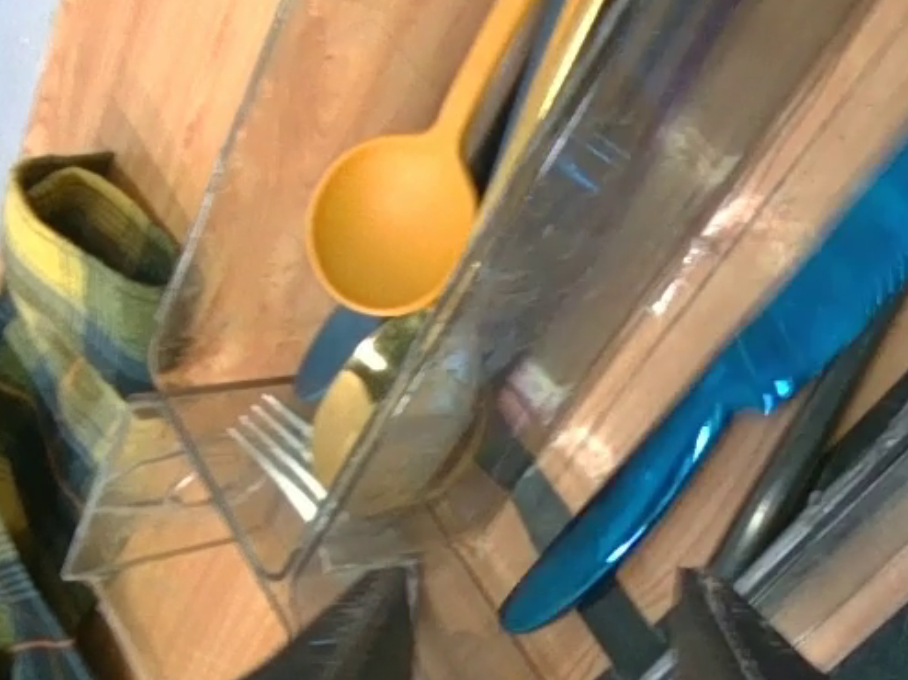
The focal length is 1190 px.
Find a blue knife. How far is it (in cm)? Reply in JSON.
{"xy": [873, 226], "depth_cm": 22.7}
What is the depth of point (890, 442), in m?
0.17
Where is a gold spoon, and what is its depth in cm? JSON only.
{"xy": [399, 221], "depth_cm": 28.8}
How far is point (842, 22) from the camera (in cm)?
22.6
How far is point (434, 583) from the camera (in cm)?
32.5
